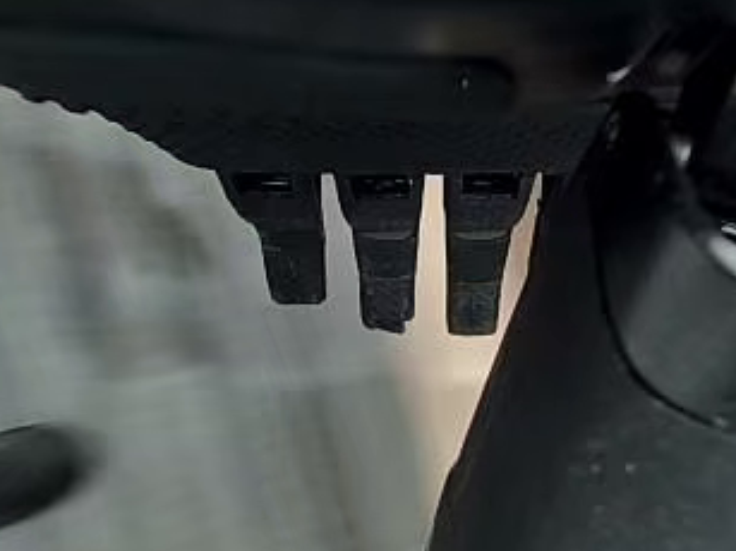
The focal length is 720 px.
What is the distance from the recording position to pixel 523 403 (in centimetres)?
6.5

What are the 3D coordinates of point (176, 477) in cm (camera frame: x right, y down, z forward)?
(-16.9, 18.0, 66.0)

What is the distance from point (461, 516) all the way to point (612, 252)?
0.113 ft

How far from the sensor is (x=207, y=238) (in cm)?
69.6

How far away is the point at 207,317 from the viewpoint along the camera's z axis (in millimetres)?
688

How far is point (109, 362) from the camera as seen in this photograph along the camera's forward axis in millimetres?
646

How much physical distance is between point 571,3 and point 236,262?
67.0 centimetres

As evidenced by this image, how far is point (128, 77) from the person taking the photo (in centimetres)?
6.4

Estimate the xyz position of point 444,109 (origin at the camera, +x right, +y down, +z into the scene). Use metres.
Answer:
(0.007, -0.015, 0.066)

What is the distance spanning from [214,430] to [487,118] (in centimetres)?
65.1

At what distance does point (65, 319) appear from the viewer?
0.64 m

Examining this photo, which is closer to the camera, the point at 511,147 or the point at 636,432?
the point at 636,432

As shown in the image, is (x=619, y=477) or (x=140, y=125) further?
(x=140, y=125)

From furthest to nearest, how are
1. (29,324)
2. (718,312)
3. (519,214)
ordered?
(29,324) > (519,214) > (718,312)

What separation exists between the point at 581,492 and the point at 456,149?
0.159 ft

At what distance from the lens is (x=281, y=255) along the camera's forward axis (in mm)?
161

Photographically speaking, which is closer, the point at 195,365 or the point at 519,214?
the point at 519,214

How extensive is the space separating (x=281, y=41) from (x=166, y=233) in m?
0.65

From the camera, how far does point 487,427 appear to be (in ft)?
0.23

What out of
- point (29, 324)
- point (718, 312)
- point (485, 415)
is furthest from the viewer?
point (29, 324)

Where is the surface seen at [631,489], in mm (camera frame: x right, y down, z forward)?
(22, 18, 58)

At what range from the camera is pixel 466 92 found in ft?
0.20

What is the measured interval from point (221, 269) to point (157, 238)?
0.206 ft
